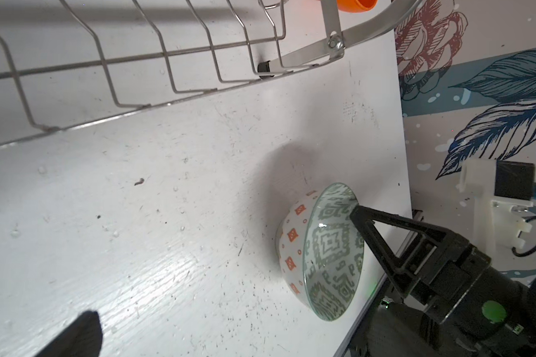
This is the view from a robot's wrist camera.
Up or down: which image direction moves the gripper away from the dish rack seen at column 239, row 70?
down
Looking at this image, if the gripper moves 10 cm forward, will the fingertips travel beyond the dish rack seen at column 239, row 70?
no
